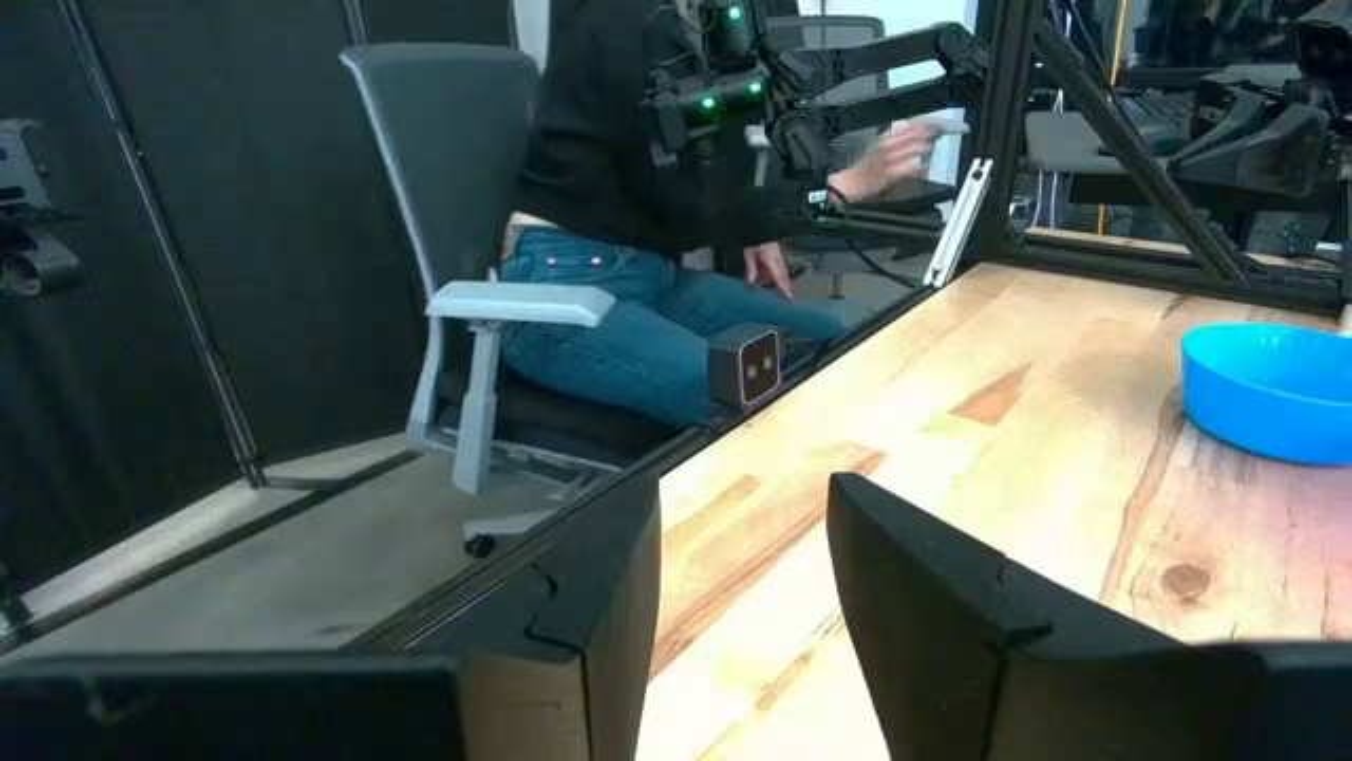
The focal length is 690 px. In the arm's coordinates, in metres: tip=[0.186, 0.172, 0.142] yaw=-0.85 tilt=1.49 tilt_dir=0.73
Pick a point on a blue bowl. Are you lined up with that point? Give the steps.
Blue bowl: pixel (1270, 392)
Spot straight below the gripper: below the picture
Error right in the picture ≈ 0.310 m
Error up in the picture ≈ 0.253 m
Picture right, in the arm's axes = (cos(yaw), sin(yaw)) = (cos(-0.85), sin(-0.85)) = (0.660, -0.751)
Picture up, in the arm's axes = (-sin(yaw), cos(yaw)) = (0.751, 0.660)
Move = error right × picture right + error up × picture up = 0.310 × (0.660, -0.751) + 0.253 × (0.751, 0.660) = (0.395, -0.066) m
Goal = tip + move = (0.186, 0.172) + (0.395, -0.066) = (0.581, 0.106) m
Length of the move = √(0.395² + (-0.066)²) = 0.400 m
Lined up (within 0.02 m)? 0.400 ≥ 0.02, so no
